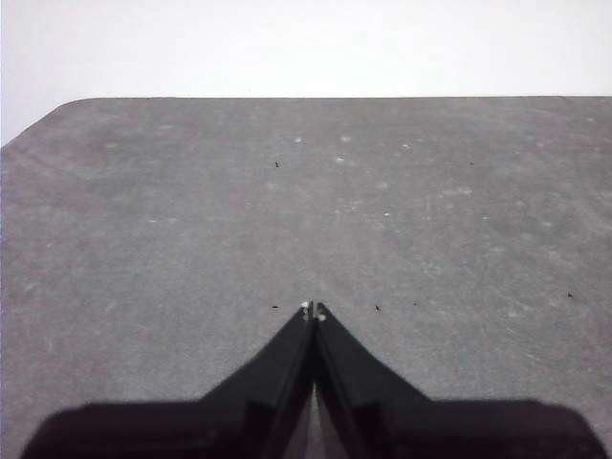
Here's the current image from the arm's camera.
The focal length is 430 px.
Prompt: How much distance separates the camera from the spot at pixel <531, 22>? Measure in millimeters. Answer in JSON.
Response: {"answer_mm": 721}

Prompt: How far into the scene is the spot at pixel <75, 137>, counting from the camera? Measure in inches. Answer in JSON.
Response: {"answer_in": 22.9}

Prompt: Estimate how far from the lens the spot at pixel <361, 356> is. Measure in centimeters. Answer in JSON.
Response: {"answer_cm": 9.6}

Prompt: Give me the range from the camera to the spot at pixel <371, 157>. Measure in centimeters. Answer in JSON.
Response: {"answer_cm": 54.2}

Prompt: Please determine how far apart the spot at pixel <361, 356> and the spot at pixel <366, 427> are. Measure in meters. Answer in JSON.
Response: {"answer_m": 0.031}

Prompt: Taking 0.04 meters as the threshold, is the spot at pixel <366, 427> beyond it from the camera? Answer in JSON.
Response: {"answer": true}

